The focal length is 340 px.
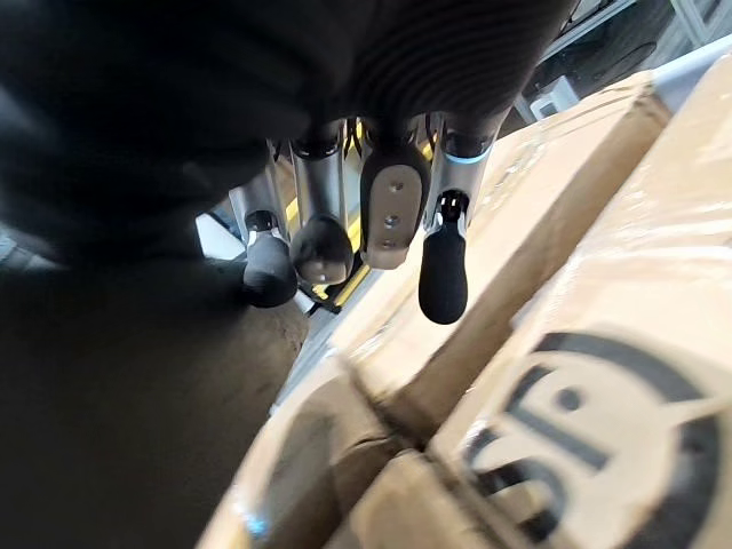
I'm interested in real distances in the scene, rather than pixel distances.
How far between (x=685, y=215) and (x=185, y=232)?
0.522 ft

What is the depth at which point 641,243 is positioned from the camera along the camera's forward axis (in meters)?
0.128

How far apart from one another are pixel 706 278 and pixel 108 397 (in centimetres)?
15.4

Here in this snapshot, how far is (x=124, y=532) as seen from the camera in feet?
0.220

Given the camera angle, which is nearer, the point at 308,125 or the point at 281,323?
the point at 308,125

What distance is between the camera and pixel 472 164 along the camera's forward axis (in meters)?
0.096

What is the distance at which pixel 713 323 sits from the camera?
0.305 feet

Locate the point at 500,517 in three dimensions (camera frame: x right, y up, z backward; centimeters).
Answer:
(4.3, -6.7, -10.0)

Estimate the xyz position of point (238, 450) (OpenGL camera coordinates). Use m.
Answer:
(-0.027, -0.039, -0.083)

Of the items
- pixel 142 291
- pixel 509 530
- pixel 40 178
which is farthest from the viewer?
pixel 509 530

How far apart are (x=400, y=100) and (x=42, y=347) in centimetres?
7.9

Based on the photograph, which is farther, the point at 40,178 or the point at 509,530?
the point at 509,530

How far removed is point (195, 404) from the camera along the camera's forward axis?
75mm

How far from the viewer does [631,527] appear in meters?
0.078

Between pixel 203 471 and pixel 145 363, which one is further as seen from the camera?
pixel 203 471

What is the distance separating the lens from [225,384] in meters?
0.080

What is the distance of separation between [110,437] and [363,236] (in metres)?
0.080

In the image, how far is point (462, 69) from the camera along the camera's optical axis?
6.4 centimetres

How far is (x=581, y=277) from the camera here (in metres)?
0.139

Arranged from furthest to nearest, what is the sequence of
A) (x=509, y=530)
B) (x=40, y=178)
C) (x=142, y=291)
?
(x=509, y=530) → (x=142, y=291) → (x=40, y=178)

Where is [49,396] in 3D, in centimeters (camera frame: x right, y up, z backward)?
(-5.1, -1.9, -5.9)

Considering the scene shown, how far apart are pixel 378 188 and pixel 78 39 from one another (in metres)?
0.064
